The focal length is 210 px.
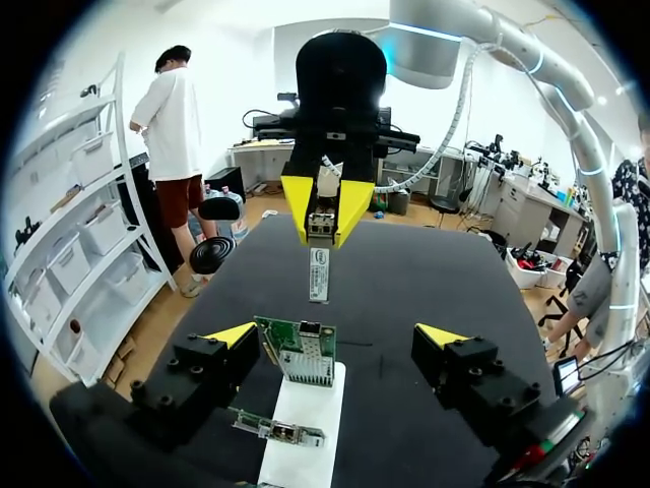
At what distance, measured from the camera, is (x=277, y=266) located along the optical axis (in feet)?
1.41

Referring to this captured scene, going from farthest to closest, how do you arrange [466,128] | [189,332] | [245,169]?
[245,169], [466,128], [189,332]

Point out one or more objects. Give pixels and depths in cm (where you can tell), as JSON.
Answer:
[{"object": "module", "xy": [319, 271]}, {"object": "holder", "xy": [316, 405], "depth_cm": 21.0}]

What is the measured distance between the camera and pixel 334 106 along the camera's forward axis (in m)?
0.15

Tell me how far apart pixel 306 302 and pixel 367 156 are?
27.1cm

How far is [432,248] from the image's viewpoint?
0.49 meters

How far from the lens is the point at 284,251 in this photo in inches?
18.60

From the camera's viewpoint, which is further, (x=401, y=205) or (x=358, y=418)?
(x=401, y=205)

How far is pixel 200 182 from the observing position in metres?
1.13

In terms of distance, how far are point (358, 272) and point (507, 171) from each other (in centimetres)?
199.7

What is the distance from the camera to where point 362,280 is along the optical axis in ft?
1.32

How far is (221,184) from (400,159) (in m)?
2.13

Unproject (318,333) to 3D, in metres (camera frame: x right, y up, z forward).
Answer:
(-0.012, -0.061, 0.143)

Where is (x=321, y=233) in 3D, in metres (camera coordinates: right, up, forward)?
(-0.008, 0.009, 0.131)

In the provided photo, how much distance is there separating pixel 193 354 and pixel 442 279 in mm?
438

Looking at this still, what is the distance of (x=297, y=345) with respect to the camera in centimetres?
16.7

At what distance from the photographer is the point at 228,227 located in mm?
1692

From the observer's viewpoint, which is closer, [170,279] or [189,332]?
[189,332]
